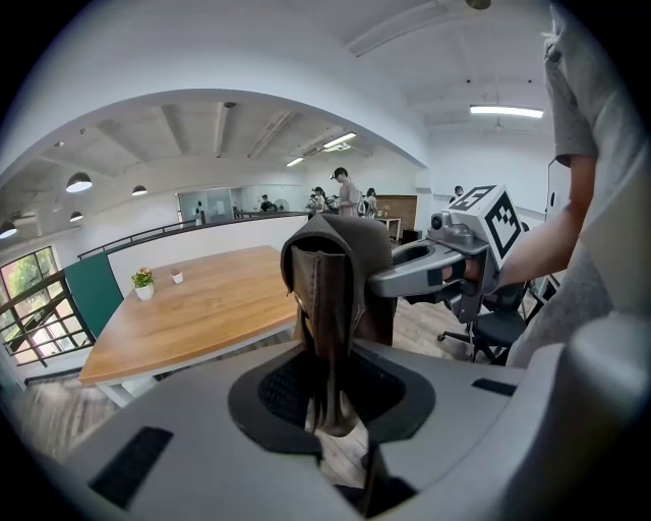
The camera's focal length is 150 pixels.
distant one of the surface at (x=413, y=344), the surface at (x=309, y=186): surface at (x=309, y=186)
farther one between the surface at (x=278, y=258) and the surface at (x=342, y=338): surface at (x=278, y=258)
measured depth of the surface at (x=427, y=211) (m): 3.59
